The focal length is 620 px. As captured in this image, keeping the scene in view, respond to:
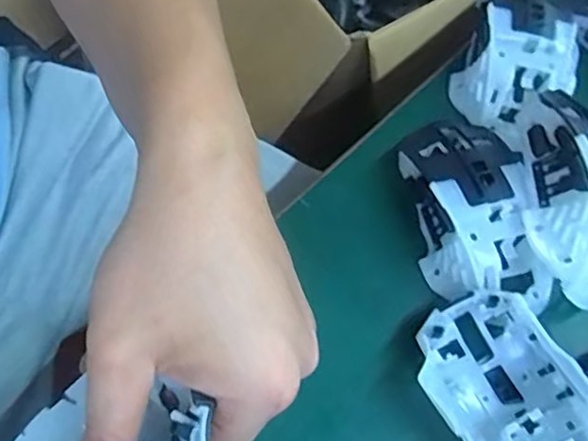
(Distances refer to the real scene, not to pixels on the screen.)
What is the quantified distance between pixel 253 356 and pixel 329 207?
18.6cm

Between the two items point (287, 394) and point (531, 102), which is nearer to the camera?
point (287, 394)

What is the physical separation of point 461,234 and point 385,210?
0.060m

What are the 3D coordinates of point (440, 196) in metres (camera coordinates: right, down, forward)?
(0.074, -0.012, 0.329)

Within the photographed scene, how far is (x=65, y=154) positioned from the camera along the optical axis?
0.428 m

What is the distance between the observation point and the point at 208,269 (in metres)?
0.212

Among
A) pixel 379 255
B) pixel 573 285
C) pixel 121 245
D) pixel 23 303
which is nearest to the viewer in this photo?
pixel 121 245

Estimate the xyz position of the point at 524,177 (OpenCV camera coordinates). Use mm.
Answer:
(120, -22, 340)

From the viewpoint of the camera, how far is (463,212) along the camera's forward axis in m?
0.324

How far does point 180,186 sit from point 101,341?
0.201 ft

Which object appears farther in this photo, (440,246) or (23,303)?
(23,303)

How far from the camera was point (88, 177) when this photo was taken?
433 millimetres

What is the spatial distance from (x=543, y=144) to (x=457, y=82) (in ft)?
0.272

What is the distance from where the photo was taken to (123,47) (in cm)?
25.2

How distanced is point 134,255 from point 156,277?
0.037ft

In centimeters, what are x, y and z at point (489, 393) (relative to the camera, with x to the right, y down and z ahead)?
(9.8, 8.8, 31.8)

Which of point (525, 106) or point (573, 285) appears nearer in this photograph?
point (573, 285)

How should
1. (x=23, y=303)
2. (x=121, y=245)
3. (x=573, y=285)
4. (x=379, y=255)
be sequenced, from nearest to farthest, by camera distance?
(x=121, y=245), (x=573, y=285), (x=379, y=255), (x=23, y=303)

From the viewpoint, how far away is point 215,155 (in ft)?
0.748

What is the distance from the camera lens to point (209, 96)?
0.774 ft

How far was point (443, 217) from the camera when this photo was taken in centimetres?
32.9

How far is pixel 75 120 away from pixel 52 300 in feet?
0.425

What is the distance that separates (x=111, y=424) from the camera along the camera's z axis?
8.42 inches
